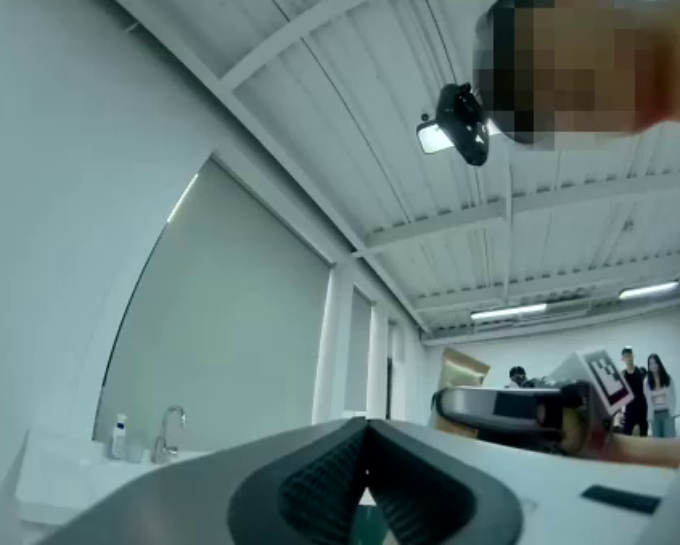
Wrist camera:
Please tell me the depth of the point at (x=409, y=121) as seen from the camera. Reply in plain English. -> It's 1.58m away.
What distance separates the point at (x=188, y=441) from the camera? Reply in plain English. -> I'd say 1.00m.
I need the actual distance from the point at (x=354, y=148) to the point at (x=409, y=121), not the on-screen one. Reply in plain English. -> Around 0.47m.
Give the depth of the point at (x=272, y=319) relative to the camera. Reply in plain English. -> 1.77m or so.
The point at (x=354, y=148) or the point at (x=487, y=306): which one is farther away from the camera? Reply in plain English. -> Probably the point at (x=487, y=306).
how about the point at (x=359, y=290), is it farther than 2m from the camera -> Yes.
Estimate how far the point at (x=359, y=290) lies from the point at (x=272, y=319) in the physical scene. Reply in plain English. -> They're about 1.46m apart.
